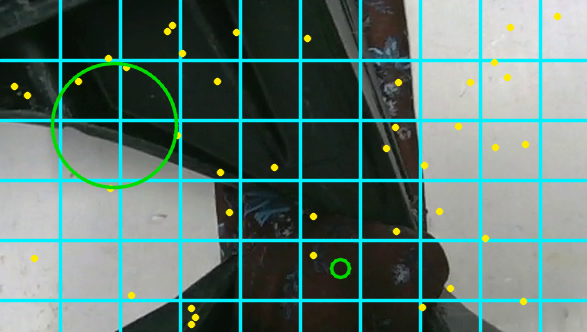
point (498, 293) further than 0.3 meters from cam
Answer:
No
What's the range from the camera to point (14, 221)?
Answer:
0.180 meters
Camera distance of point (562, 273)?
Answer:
0.145 meters
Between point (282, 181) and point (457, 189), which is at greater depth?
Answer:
Point (457, 189)
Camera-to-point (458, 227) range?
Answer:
0.154 meters
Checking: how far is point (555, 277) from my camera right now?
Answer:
0.144 meters
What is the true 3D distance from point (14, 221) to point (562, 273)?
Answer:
0.159 meters
